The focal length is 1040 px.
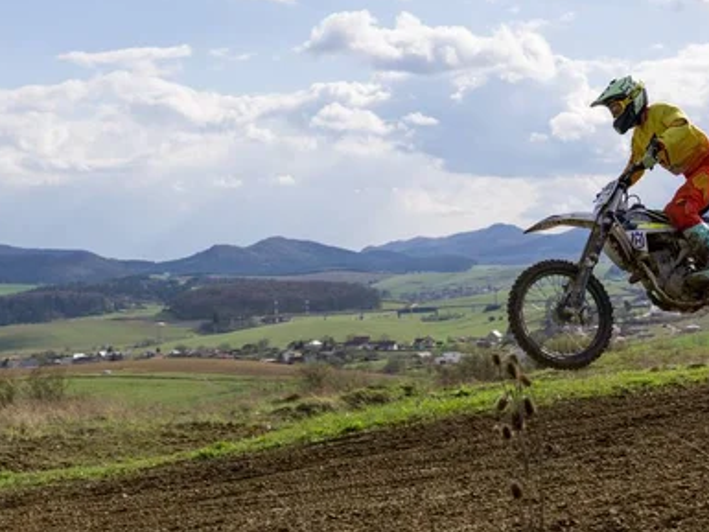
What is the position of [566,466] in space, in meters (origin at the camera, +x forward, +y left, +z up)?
(10.68, -2.17, -2.06)

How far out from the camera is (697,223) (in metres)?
8.83

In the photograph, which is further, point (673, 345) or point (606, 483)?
point (673, 345)

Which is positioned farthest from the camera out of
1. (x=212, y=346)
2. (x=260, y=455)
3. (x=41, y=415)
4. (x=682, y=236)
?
(x=212, y=346)

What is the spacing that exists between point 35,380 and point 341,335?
48.6 metres

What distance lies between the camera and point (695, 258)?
8.91m

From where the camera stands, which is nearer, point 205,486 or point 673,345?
point 205,486

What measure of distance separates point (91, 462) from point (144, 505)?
600 centimetres

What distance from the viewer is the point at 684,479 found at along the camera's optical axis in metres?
9.08

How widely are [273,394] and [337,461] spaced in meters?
16.3

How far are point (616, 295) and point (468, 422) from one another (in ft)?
12.9

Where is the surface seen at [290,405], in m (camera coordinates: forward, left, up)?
(21.67, 1.33, -2.90)

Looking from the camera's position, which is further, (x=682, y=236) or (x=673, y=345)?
(x=673, y=345)

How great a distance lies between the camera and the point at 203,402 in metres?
32.4

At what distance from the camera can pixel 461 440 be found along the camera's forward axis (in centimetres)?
1329

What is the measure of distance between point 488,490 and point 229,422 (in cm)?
1060

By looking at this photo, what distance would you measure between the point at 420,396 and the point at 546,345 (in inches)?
410

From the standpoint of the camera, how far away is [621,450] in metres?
11.0

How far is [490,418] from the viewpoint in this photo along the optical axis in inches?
565

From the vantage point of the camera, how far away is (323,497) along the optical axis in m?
11.4

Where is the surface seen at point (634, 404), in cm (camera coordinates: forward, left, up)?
(1362, -367, -181)

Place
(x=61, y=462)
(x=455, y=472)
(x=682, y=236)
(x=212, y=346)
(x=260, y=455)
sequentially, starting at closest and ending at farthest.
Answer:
(x=682, y=236)
(x=455, y=472)
(x=260, y=455)
(x=61, y=462)
(x=212, y=346)

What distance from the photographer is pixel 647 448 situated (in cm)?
1088
